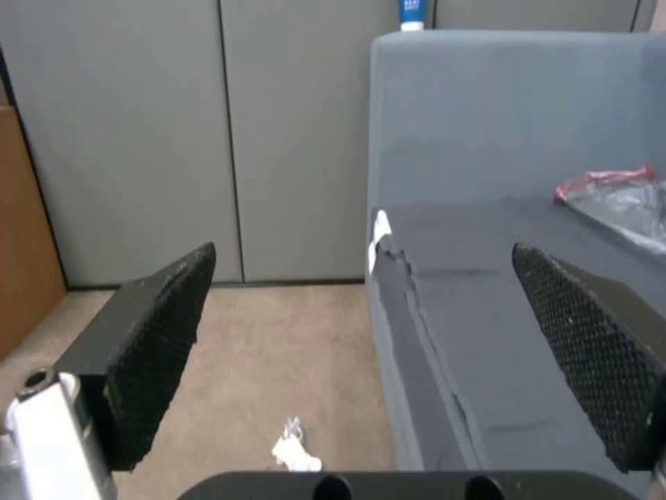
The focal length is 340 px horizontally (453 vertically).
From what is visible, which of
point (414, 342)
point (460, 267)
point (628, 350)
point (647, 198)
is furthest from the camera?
point (647, 198)

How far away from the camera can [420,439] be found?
14.05 inches

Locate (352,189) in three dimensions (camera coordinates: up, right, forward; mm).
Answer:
(138, 58, 1055)

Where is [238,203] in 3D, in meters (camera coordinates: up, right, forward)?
(0.106, -0.297, 1.058)

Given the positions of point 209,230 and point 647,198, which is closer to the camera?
point 647,198

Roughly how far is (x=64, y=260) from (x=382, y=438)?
3.608 feet

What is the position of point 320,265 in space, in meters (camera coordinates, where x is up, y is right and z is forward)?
(-0.043, -0.043, 1.149)

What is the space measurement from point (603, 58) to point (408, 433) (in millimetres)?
839

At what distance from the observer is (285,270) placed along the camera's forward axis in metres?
1.151

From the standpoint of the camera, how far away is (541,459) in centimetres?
28.1

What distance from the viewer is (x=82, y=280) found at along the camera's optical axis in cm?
113.7

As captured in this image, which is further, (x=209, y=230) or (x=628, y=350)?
(x=209, y=230)

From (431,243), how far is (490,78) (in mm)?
408

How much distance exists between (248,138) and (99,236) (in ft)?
1.825

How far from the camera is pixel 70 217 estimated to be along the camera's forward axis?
1.056 meters

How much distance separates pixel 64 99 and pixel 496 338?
1151mm

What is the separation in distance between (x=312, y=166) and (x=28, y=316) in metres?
0.842

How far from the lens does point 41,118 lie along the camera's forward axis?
94.9cm

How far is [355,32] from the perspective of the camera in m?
0.897

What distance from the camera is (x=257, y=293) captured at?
1100 millimetres

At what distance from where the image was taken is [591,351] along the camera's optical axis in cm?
8.5

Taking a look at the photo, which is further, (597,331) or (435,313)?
(435,313)

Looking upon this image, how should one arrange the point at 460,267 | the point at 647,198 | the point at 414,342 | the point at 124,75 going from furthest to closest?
the point at 124,75, the point at 647,198, the point at 460,267, the point at 414,342
